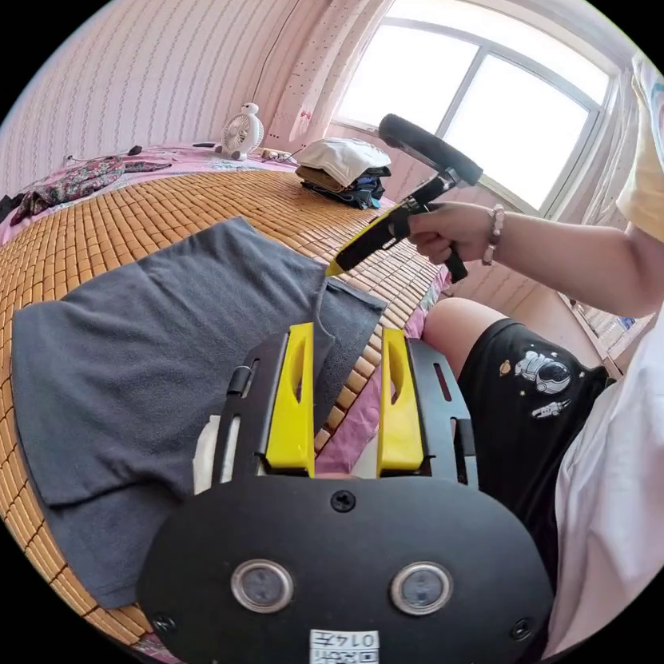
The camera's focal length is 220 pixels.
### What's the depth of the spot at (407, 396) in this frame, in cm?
8.0 centimetres

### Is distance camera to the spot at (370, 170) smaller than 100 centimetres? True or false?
true

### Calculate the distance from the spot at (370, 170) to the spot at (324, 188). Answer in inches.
7.0 inches

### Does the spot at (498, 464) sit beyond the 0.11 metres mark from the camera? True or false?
true

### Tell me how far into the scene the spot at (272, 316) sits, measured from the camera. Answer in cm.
26.1 centimetres

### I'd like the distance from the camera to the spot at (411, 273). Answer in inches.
18.8 inches

